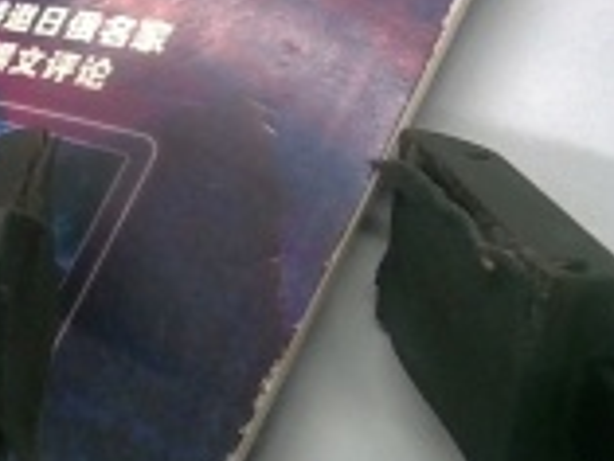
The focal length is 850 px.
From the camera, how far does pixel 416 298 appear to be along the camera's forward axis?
0.282ft

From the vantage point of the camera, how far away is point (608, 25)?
0.382 feet

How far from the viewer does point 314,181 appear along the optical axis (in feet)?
0.29

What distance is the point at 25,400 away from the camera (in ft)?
0.26

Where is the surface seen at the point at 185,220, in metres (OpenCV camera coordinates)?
(-0.013, -0.001, 0.088)

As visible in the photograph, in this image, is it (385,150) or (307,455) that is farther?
(307,455)

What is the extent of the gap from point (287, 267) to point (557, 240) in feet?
0.08

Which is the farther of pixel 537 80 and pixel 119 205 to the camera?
pixel 537 80

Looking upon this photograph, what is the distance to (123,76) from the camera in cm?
9.4

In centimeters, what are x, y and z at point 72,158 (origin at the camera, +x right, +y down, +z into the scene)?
(-2.6, -0.8, 9.3)

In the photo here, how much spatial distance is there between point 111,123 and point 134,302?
0.068 ft

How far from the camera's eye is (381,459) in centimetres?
10.9

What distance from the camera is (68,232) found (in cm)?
9.0

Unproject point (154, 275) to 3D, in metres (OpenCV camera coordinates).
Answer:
(-0.016, 0.005, 0.088)

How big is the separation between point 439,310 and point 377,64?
0.03 metres

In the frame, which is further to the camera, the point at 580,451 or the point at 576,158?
the point at 576,158

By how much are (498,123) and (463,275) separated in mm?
43

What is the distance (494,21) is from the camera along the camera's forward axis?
0.12m

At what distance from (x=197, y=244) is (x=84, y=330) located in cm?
1.5

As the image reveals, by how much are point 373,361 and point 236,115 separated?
0.04 m

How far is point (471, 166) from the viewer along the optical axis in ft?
0.28
